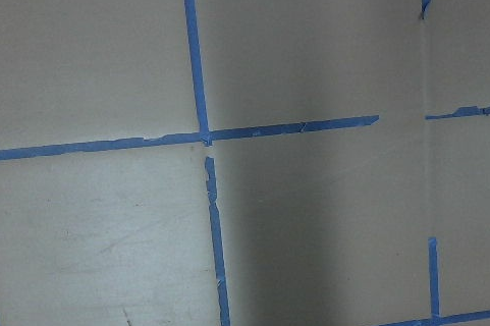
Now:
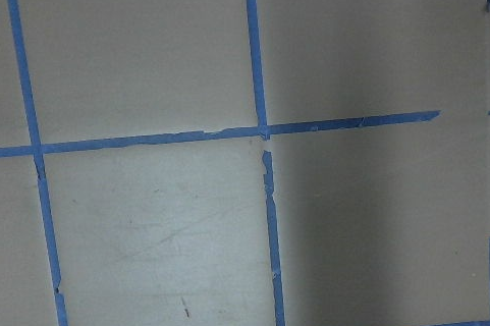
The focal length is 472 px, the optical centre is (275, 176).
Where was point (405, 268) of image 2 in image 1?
[349, 271]
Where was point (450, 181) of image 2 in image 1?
[390, 184]
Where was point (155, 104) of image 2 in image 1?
[91, 110]
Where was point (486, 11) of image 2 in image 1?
[421, 19]
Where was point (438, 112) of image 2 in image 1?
[377, 117]
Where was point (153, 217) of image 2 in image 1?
[91, 227]
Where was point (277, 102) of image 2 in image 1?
[218, 107]
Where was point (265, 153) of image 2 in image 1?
[207, 159]
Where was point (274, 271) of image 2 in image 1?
[219, 278]
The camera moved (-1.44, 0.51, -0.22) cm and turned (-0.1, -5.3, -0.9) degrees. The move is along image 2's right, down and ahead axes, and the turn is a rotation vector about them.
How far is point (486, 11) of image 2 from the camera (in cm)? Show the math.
In image 1: (421, 19)
Lens distortion: small
Corrected for the turn = (421, 19) rotated by (0.1, 5.3, 0.9) degrees = (473, 15)
Parallax in x = 473 − 486 = -13 px
Pixels from centre = 473 − 275 = 198 px
Depth = (focal length × move right − pixels from centre × move ahead) / parallax = (472 × (-1.44) − 198 × (-0.22)) / (-13) = (-679.68 − (-43.56)) / (-13) = -636.12 / (-13) = 48.9 cm
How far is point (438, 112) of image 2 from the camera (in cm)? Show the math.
In image 1: (377, 117)
Lens distortion: small
Corrected for the turn = (377, 117) rotated by (0.1, 5.3, 0.9) degrees = (425, 117)
Parallax in x = 425 − 438 = -13 px
Pixels from centre = 425 − 275 = 150 px
Depth = (focal length × move right − pixels from centre × move ahead) / parallax = (472 × (-1.44) − 150 × (-0.22)) / (-13) = (-679.68 − (-33)) / (-13) = -646.68 / (-13) = 49.7 cm
